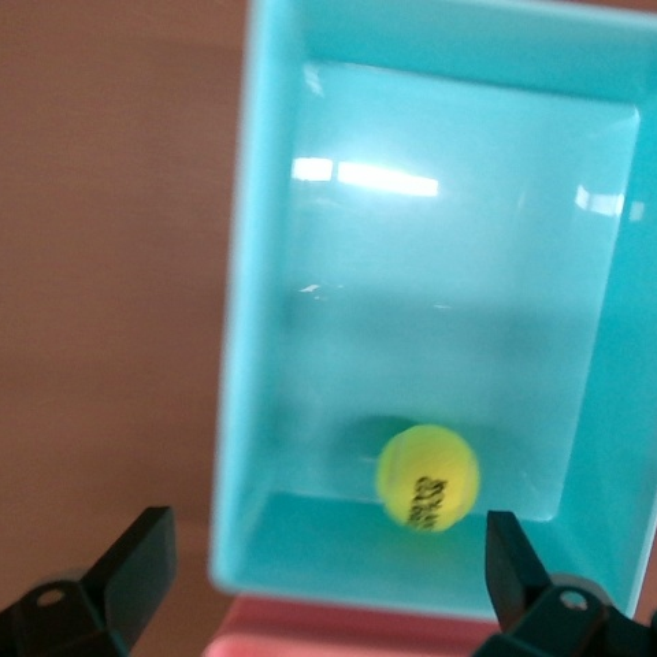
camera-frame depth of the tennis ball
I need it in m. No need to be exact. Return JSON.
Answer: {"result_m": 0.33}
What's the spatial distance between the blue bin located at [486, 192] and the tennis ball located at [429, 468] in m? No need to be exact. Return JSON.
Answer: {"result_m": 0.18}
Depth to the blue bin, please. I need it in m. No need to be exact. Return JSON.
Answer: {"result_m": 0.35}
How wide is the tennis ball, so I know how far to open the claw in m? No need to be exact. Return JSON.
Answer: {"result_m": 0.06}
